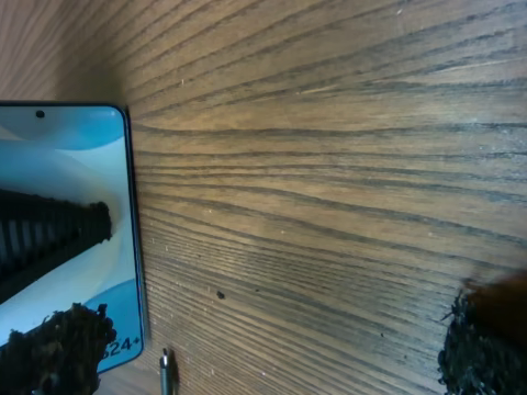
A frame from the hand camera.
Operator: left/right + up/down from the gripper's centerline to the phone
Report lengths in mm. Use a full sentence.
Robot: The lateral and vertical move bringing the gripper in line with the phone is 109 mm left and 22 mm up.
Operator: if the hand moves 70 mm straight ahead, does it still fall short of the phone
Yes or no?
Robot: yes
